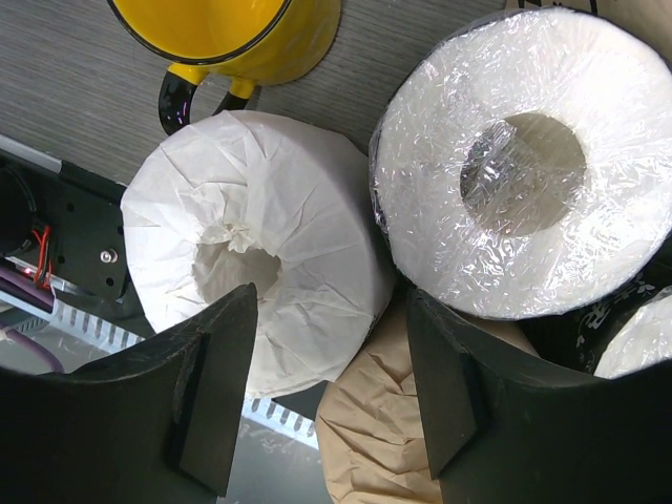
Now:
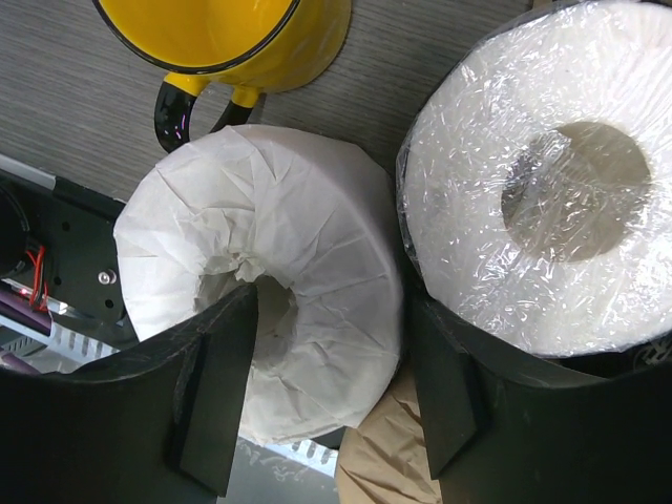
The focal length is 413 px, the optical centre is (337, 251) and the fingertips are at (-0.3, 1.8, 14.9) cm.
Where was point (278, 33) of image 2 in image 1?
[272, 28]
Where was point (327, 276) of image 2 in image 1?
[309, 244]
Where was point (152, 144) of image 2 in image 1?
[154, 131]
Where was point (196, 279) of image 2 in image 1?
[194, 247]
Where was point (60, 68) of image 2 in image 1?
[68, 58]
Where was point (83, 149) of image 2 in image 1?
[88, 135]
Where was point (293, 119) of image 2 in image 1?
[286, 110]
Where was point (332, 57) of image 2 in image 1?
[322, 53]
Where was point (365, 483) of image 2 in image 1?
[342, 430]
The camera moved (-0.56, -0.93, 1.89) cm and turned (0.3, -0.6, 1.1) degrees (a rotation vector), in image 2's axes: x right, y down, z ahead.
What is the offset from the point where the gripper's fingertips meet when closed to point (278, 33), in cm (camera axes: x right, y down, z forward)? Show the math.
In image 1: (272, 28)
Lens distortion: small
With the camera's turn undone = (272, 28) rotated by (-0.3, 0.6, -1.1) degrees = (272, 32)
Shift in x = 272 - 278 = -6 px, too small to triangulate
Depth: about 13.5 cm
Right of the camera = (x - centre x) * depth / focal length = (278 - 337) * 13.5 / 413 = -1.9 cm
Down from the camera = (y - centre y) * depth / focal length = (33 - 251) * 13.5 / 413 = -7.1 cm
Offset = (right, down, depth) - fingertips = (-1.9, -7.1, 13.5) - (-0.3, 1.8, 14.9) = (-1.6, -8.9, -1.4) cm
Between the fingers? no
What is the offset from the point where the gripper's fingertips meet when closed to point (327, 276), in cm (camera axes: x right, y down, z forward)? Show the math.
In image 1: (309, 244)
Lens distortion: small
With the camera's turn undone = (309, 244) rotated by (-0.3, 0.6, -1.1) degrees = (313, 247)
Shift in y = 247 - 276 = -29 px
Pixels from centre = 247 - 251 = -4 px
Depth = (focal length * move down - pixels from centre * move ahead) / shift = (413 * (-0.93) - (-4) * 1.89) / (-29) = (-384.09 - (-7.56)) / (-29) = -376.53 / (-29) = 13.0 cm
Right of the camera = (x - centre x) * depth / focal length = (327 - 337) * 13.0 / 413 = -0.3 cm
Down from the camera = (y - centre y) * depth / focal length = (276 - 251) * 13.0 / 413 = 0.8 cm
Offset = (right, down, depth) - fingertips = (-0.3, 0.8, 13.0) - (-0.3, 1.8, 14.9) = (0.0, -1.0, -1.9) cm
Between the fingers? no
